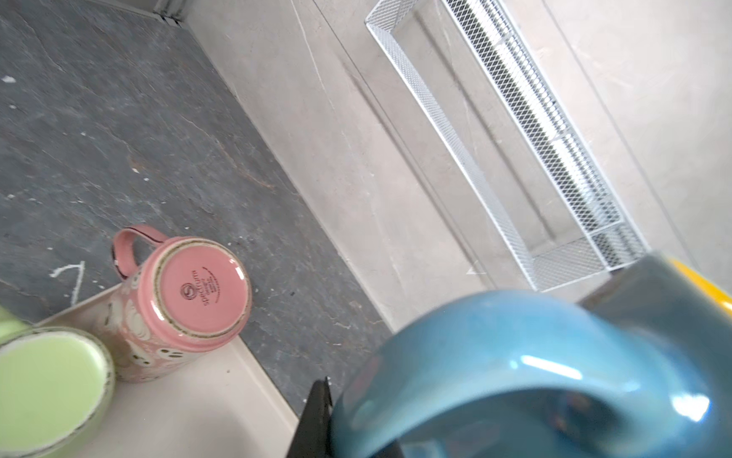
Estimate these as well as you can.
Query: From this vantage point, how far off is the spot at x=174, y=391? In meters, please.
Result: 0.259
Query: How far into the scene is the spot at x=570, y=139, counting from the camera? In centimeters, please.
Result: 42.5
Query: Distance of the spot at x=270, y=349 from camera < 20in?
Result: Yes.
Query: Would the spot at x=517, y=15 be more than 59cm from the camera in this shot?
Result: No.
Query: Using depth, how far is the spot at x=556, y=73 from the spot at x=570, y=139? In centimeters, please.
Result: 9.5
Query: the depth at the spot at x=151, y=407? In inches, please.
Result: 9.4
